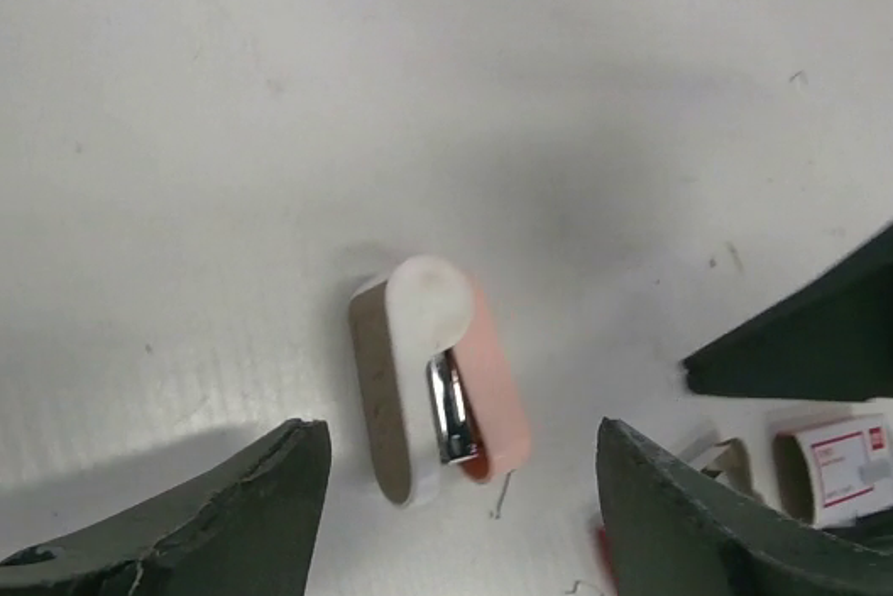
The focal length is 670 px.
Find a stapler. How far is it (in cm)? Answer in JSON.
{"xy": [432, 381], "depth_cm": 17.7}
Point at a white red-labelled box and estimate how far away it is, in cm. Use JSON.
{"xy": [838, 463], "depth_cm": 28.1}
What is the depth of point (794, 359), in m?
0.19
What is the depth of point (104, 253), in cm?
16.1
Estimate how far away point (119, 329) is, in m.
0.16
